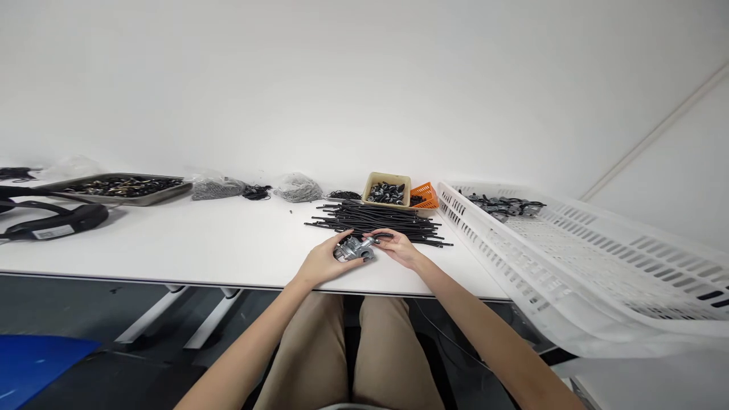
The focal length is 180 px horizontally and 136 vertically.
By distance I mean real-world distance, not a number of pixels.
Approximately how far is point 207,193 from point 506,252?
87.5cm

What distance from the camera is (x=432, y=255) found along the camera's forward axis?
1.482 feet

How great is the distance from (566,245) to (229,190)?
111.7cm

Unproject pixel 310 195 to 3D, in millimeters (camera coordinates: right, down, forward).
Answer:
(-210, -41, 649)

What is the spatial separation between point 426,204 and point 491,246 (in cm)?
22.1

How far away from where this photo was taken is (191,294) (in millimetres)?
923

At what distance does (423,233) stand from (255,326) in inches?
16.60

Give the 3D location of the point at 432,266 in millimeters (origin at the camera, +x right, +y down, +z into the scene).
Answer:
(125, 163, 354)

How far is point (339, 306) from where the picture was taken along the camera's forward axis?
0.525m

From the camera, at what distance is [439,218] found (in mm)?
621

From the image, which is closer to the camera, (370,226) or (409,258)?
(409,258)

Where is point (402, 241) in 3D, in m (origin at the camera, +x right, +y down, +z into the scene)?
(0.075, 0.107, 0.391)

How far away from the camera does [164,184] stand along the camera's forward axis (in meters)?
0.628

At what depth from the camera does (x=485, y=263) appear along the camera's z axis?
1.395 ft

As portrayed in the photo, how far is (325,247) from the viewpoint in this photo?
1.128ft

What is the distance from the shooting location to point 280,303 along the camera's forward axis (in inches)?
10.65

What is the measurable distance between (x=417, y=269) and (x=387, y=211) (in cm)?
24.5

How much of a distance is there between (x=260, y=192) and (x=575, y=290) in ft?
2.698

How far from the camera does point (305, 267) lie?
32.4 centimetres
